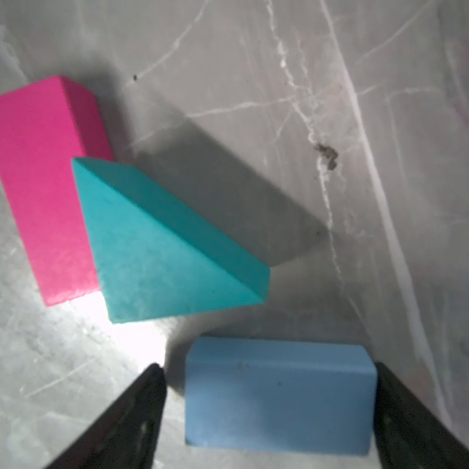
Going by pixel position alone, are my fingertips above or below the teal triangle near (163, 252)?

below

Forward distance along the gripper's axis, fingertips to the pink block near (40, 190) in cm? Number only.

1.1

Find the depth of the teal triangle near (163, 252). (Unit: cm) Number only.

6.5

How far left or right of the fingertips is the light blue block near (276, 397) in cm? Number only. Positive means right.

0.3

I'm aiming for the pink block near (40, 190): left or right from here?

left

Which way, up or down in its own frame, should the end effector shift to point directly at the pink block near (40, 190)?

up

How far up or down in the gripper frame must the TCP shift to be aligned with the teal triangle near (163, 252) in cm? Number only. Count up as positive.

5.4

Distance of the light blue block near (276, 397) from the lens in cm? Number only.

8.0

